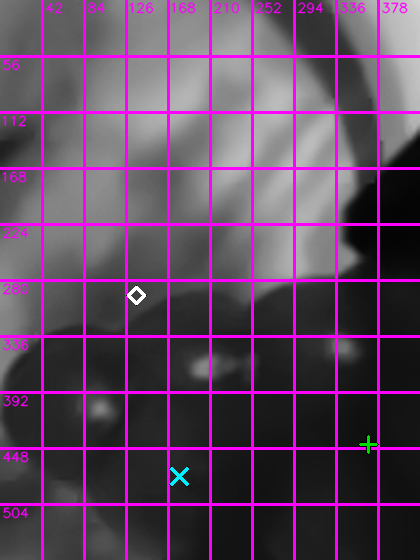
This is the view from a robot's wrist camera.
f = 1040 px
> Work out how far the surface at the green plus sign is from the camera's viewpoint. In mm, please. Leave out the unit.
109
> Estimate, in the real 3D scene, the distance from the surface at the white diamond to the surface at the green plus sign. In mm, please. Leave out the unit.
158
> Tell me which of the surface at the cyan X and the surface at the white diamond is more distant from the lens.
surface at the white diamond
